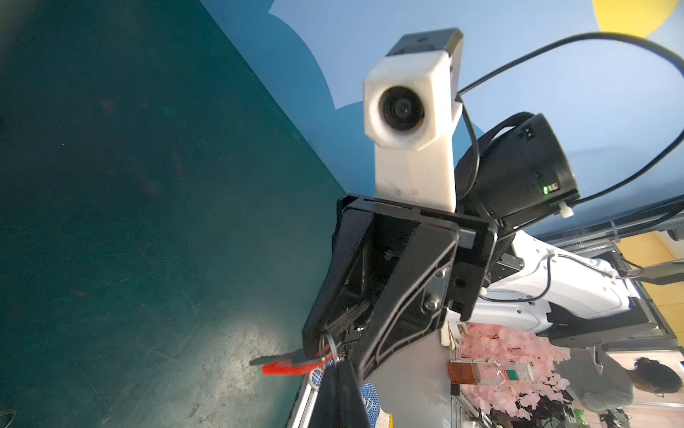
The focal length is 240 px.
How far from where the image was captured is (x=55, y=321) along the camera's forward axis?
0.215 m

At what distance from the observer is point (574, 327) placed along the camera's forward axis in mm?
330

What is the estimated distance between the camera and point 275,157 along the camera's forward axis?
0.472 metres

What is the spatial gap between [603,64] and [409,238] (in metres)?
0.538

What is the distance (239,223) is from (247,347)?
170 millimetres

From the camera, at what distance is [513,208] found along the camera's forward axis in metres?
0.181

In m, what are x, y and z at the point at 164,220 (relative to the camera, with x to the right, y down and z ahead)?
(-0.218, -0.018, 0.302)

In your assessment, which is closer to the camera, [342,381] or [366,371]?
[342,381]

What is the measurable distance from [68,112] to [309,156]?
371 mm

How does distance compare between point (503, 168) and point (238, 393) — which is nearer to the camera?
point (503, 168)

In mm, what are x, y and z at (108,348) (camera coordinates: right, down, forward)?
(-224, 103, 234)

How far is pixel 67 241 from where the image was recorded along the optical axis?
0.773ft

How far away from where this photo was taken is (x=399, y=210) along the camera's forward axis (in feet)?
0.481

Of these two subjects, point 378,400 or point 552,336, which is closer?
point 552,336

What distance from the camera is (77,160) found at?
0.851ft

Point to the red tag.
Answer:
(289, 367)

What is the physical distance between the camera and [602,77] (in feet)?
1.320

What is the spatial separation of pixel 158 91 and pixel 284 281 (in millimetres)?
321
